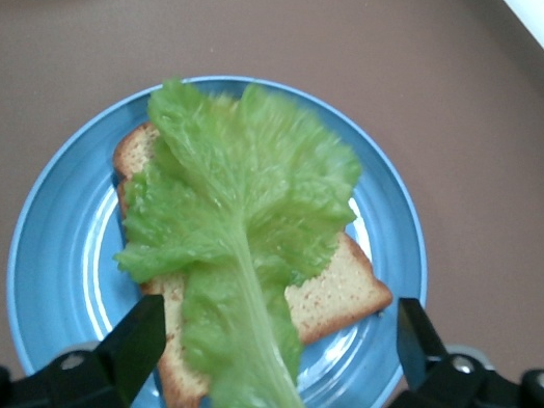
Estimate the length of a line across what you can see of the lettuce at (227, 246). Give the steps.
Physical size ≈ 14.9 cm
Edge pixels: (195, 368), (269, 91)
Apparent size = √((269 - 195)² + (368 - 91)²) = 287 px
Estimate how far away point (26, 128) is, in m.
0.222
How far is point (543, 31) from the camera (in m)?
0.422
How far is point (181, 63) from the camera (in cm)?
27.2
